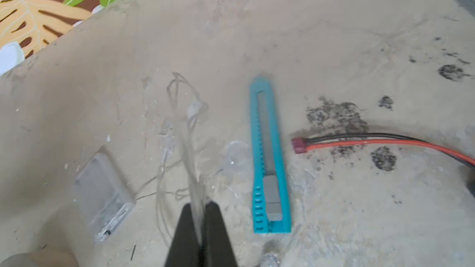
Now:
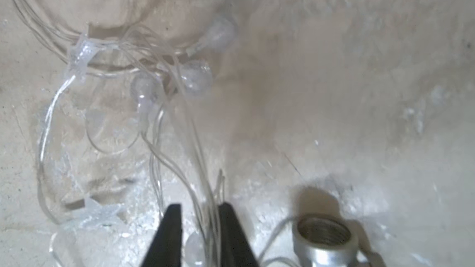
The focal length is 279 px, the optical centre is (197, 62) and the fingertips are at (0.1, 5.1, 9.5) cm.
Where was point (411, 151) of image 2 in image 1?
out of view
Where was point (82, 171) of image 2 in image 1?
out of view
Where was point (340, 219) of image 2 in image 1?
out of view
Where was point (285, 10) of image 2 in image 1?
[305, 252]
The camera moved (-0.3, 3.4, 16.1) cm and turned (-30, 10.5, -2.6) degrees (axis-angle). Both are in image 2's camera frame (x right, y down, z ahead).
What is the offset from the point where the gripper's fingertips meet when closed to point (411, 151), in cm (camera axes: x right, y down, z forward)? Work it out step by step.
Match in image 1: out of view, so can't triangulate
Depth: about 12.5 cm
Right of the camera: about 9.6 cm
Down from the camera: about 3.7 cm
From the fingertips = (right, down, depth) - fingertips = (9.6, 3.7, 12.5) - (0.1, 5.1, 9.5) = (9.5, -1.4, 3.0) cm
Would the fingertips close on that exact spot? no
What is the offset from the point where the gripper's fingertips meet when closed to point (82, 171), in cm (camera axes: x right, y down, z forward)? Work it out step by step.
Match in image 1: out of view, so can't triangulate
Depth: about 16.0 cm
Right of the camera: about -6.6 cm
Down from the camera: about 5.9 cm
From the fingertips = (right, down, depth) - fingertips = (-6.6, 5.9, 16.0) - (0.1, 5.1, 9.5) = (-6.7, 0.8, 6.5) cm
Would the fingertips close on that exact spot? no
